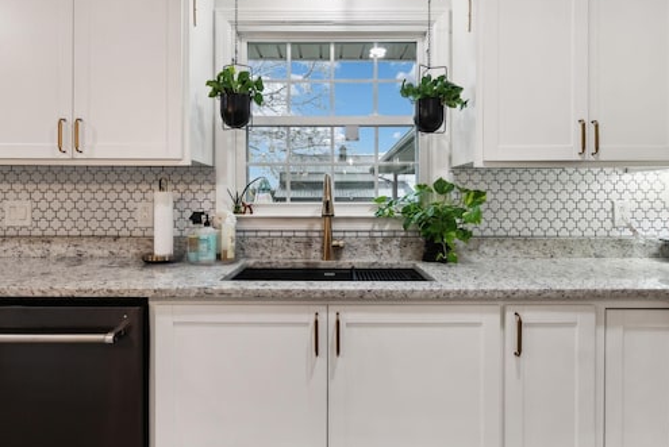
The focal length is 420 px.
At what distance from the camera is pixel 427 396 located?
1.40 metres

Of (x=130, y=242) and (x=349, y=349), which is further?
(x=130, y=242)

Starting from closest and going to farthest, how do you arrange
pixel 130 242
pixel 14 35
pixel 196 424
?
1. pixel 196 424
2. pixel 14 35
3. pixel 130 242

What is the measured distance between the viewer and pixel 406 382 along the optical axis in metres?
1.40

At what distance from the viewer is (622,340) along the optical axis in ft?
4.75

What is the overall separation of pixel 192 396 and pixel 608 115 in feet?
6.40

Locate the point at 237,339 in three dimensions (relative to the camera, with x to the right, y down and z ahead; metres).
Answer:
(-0.32, 0.38, 1.38)

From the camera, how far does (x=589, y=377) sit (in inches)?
56.3

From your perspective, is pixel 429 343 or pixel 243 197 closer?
pixel 429 343

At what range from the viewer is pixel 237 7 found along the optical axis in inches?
81.7

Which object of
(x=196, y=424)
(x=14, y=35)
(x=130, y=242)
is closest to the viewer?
(x=196, y=424)

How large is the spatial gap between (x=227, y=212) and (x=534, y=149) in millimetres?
1361

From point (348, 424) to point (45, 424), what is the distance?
3.18ft

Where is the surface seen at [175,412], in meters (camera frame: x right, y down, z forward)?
(-0.53, 0.62, 1.37)

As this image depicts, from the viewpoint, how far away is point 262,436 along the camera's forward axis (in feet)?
4.51

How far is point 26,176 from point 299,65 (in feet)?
4.86

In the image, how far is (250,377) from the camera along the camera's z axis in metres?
1.37

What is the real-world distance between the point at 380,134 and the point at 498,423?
144cm

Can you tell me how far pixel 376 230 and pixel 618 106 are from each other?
1143mm

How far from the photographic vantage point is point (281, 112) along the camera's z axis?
2.22m

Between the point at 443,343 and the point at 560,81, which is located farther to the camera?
the point at 560,81

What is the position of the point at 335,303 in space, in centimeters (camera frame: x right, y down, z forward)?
(0, 26, 139)

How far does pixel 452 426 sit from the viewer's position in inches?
55.3
